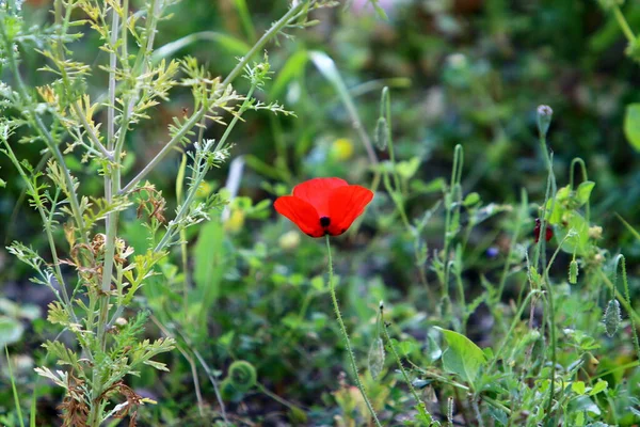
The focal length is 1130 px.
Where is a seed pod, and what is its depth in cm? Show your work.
Location: (376, 358)
Edges: (374, 378), (379, 337)
Span in pixels = √((379 − 374)² + (378 − 337)²) = 41 px
Real span ≈ 2.3 cm
Depth = focal length × real span / span in pixels = 1130 × 2.3 / 41 = 63.4 cm
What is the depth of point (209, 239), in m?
0.811
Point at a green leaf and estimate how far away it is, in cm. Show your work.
Location: (209, 265)
Edges: (204, 320), (214, 219)
Span in pixels = √((214 − 204)² + (320 − 219)²) = 101 px
Real span ≈ 7.3 cm
Depth = focal length × real span / span in pixels = 1130 × 7.3 / 101 = 81.7 cm
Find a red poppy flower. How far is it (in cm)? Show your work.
Location: (324, 206)
Edges: (276, 210), (370, 201)
Span in pixels = √((370 − 276)² + (210 − 201)²) = 94 px
Real span ≈ 5.0 cm
Depth = focal length × real span / span in pixels = 1130 × 5.0 / 94 = 60.1 cm
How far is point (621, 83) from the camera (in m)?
1.148
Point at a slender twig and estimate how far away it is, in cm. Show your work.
Location: (403, 370)
Edges: (380, 304), (430, 424)
Span in pixels = √((430 − 380)² + (424 − 304)²) = 130 px
Real span ≈ 6.8 cm
Depth = focal length × real span / span in pixels = 1130 × 6.8 / 130 = 59.1 cm
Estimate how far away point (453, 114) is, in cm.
117.4
